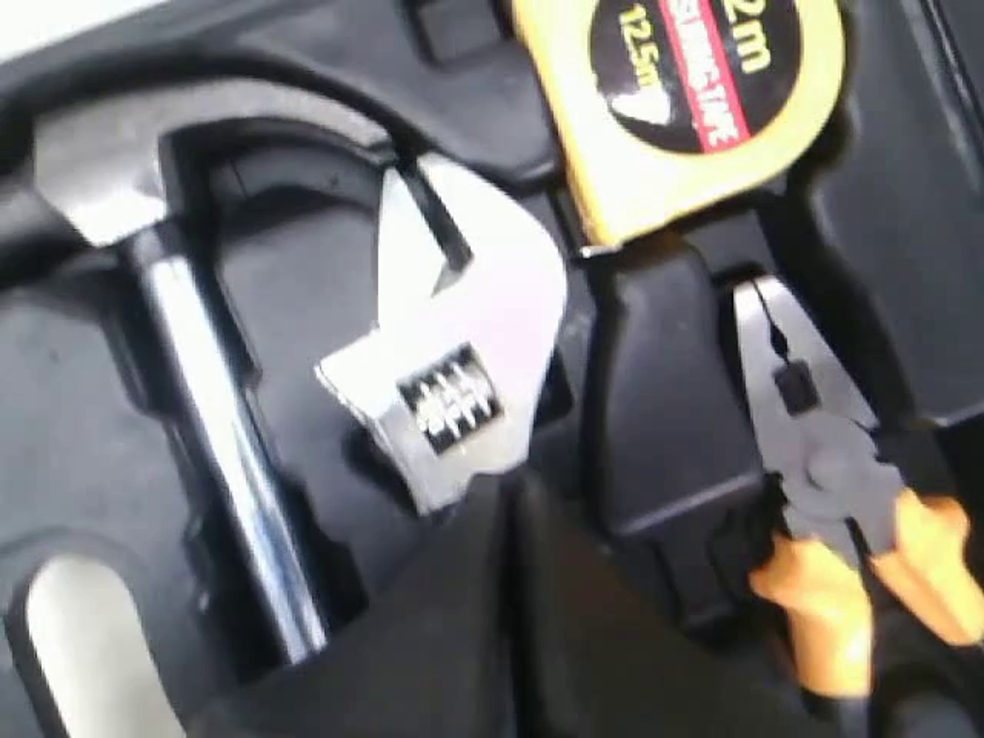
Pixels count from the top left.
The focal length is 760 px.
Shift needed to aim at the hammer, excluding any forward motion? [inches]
left 2.8 and up 2.0
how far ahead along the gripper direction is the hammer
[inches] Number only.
1.5
